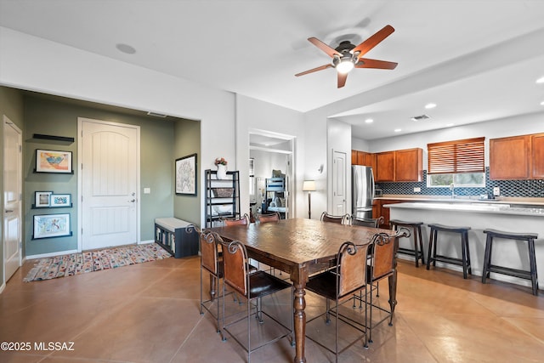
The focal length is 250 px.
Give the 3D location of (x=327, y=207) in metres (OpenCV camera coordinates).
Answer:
(1.18, 0.56, 5.22)

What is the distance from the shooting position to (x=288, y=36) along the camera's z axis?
2797 millimetres

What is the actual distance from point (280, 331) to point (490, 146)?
5880 mm

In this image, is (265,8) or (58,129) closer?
(265,8)

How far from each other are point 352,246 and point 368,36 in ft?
7.92

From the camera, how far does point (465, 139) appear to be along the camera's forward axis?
5.60m

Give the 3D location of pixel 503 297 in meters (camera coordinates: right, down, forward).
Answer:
(2.56, 1.29, 2.71)

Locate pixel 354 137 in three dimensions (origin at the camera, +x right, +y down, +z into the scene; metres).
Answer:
(2.34, -1.25, 6.93)

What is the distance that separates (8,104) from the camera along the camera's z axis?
3.21 meters

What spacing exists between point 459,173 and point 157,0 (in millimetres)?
6643

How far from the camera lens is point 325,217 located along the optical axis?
3350 millimetres

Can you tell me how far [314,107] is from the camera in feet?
17.6

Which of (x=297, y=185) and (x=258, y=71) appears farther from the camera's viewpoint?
(x=297, y=185)

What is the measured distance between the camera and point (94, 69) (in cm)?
324

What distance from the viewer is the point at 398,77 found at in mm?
3785

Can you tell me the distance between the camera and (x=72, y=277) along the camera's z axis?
3.28 meters

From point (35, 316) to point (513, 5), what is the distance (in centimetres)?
534

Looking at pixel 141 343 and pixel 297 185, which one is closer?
pixel 141 343

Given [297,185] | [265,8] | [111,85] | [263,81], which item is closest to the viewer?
[265,8]

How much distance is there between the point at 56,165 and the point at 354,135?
21.5 ft

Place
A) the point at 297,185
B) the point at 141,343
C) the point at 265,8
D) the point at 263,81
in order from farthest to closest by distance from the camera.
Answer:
the point at 297,185, the point at 263,81, the point at 265,8, the point at 141,343

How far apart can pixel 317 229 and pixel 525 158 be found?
16.5 ft

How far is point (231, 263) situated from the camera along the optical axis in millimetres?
1817
